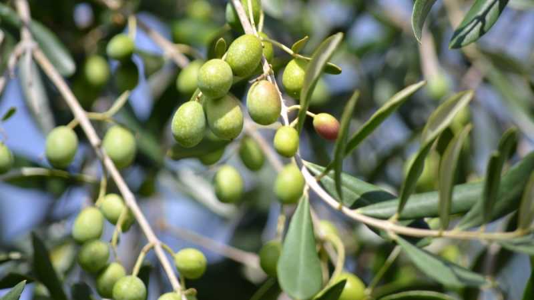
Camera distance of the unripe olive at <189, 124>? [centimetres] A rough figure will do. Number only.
51
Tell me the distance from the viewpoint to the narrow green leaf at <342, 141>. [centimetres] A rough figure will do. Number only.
48
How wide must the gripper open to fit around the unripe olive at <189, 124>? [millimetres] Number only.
14
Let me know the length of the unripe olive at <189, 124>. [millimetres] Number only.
20
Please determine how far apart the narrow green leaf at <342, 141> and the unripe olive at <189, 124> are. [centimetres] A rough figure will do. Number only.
7
